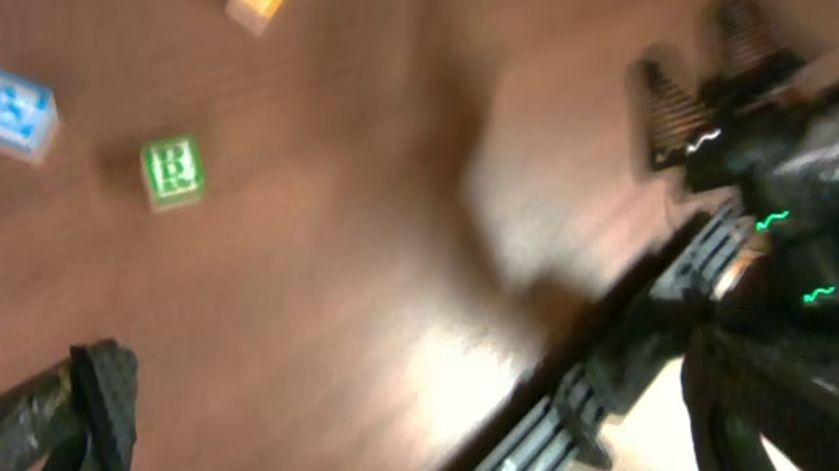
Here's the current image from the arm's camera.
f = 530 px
Camera distance of the blue cube seen at <13, 116>? (Unit: cm)
29.7
Left or right: where is the blue cube seen at <13, 116> relative to the jaws?
left
Estimate the straight-line distance from the gripper tips to the green cube seen at <171, 162>. (Unit: cm)
27.0
